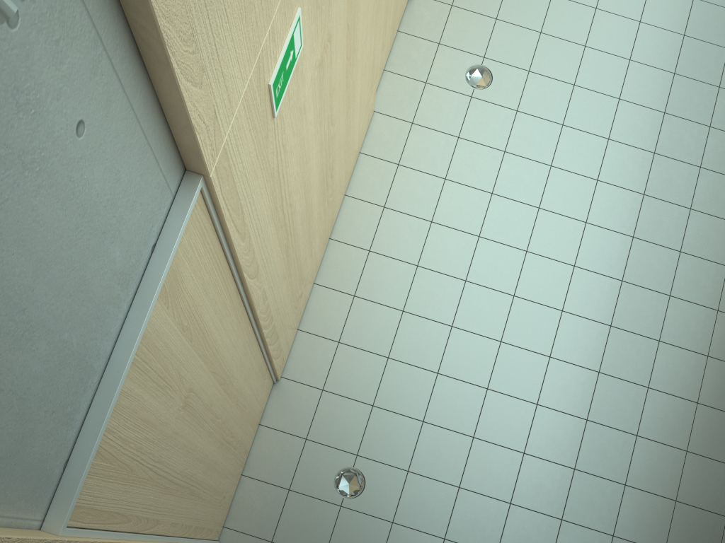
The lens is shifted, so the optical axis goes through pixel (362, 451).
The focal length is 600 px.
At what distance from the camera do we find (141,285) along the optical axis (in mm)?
1619

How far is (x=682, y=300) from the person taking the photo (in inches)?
153

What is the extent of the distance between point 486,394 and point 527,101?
2.08m

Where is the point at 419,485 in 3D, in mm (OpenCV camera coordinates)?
(343, 205, 3619)

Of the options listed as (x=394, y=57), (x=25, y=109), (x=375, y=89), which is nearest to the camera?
(x=25, y=109)

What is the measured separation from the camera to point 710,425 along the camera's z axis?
3.76 m

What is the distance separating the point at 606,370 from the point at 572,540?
1094mm

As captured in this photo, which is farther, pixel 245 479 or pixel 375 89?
pixel 375 89

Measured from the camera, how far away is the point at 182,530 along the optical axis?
8.75ft

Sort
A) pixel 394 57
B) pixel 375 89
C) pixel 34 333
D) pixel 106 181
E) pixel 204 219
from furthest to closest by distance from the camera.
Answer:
pixel 394 57 → pixel 375 89 → pixel 204 219 → pixel 106 181 → pixel 34 333

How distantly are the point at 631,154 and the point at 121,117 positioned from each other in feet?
12.6

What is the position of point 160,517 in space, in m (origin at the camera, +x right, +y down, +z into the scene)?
(-0.77, 0.25, 2.29)

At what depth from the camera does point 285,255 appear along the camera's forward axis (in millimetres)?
2835

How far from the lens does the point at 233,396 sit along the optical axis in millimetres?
2817

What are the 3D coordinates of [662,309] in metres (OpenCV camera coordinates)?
(1.93, -0.92, 3.87)

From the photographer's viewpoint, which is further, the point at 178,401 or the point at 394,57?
the point at 394,57

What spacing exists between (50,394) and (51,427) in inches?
3.6

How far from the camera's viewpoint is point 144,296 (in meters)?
1.61

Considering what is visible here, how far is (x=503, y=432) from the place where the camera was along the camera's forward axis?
369cm

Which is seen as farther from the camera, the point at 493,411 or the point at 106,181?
the point at 493,411

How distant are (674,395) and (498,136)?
2069mm

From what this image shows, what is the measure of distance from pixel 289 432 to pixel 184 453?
4.35 ft

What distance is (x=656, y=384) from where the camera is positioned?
12.4ft
